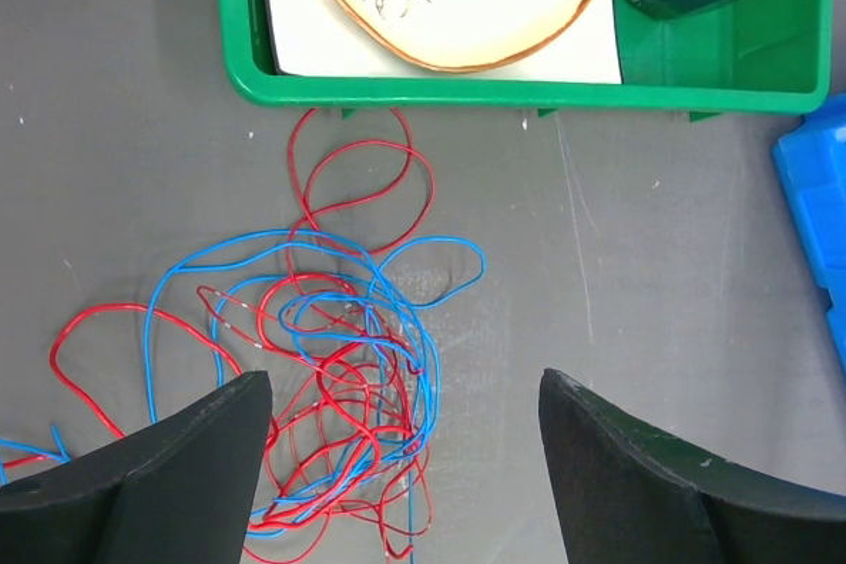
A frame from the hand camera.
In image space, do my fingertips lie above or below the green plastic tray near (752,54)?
below
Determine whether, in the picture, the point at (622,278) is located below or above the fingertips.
above
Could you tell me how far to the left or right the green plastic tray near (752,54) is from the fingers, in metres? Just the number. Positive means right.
0.242
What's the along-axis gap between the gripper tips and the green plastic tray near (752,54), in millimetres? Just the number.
303
